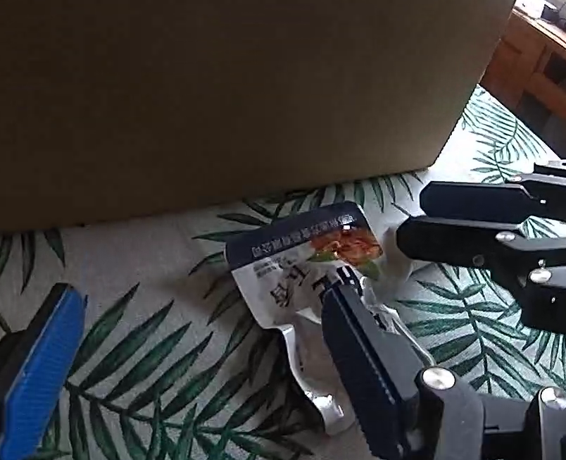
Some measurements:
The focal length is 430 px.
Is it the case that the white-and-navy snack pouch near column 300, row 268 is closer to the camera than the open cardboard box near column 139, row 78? No
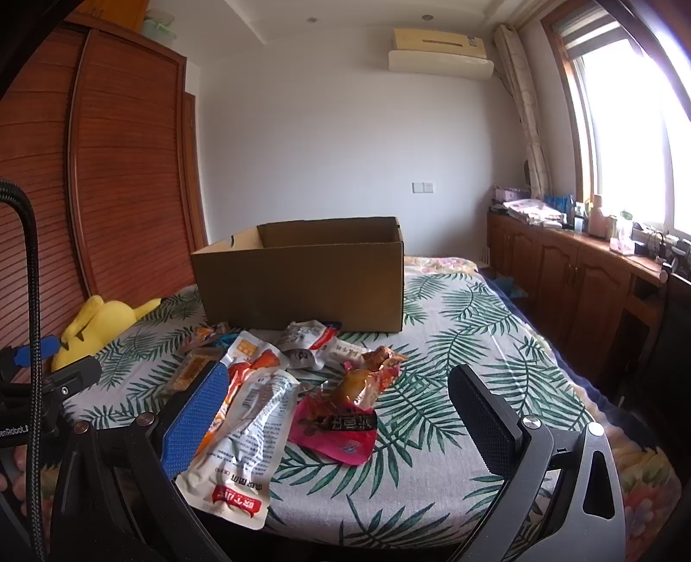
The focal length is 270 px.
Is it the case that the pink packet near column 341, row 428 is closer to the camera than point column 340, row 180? Yes
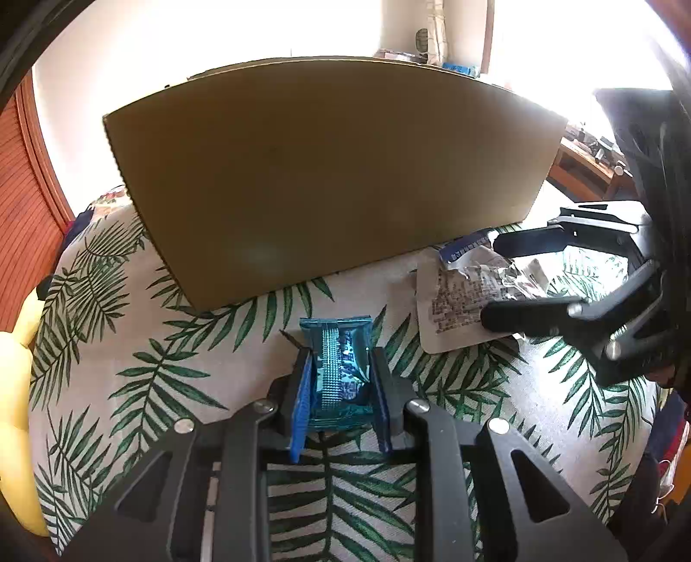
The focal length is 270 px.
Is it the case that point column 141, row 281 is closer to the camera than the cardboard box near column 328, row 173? No
